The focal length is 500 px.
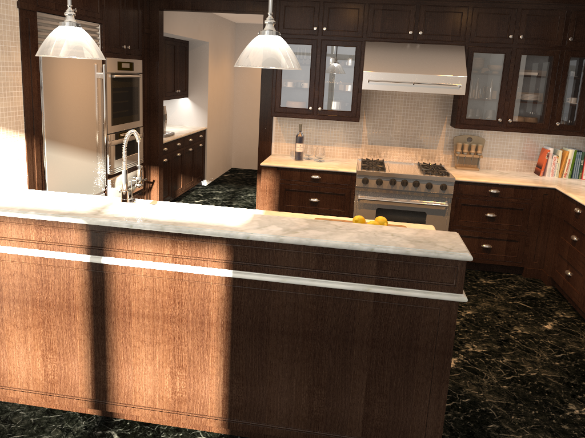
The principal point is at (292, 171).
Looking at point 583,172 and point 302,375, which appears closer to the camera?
point 302,375

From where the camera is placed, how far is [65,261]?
7.81 feet

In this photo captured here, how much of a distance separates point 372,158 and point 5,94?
3.46m

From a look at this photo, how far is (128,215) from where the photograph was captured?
2382 mm

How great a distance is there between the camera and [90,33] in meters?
4.36

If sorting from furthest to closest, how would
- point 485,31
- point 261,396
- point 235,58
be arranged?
point 235,58, point 485,31, point 261,396

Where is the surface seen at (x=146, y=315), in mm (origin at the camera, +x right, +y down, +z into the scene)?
(-690, 680, 2383)

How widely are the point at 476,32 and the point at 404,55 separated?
0.70 meters

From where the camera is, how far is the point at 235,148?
30.4 ft

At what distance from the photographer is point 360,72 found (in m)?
4.96

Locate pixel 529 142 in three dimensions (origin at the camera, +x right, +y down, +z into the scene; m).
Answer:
(2.42, -0.29, 5.14)

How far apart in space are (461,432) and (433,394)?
1.95 ft

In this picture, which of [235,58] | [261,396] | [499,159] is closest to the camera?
[261,396]

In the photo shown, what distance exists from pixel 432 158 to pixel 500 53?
122cm

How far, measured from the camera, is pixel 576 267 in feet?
13.4

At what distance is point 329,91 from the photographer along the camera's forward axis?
5.04 meters

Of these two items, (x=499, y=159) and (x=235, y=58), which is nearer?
(x=499, y=159)

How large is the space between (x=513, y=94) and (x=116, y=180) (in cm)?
392

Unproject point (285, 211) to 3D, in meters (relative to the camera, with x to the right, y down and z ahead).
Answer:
(-0.07, 0.40, 5.01)

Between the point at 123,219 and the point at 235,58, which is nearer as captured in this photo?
the point at 123,219

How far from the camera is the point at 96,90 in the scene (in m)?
4.48

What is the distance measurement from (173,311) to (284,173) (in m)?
2.70

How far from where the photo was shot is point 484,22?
472cm
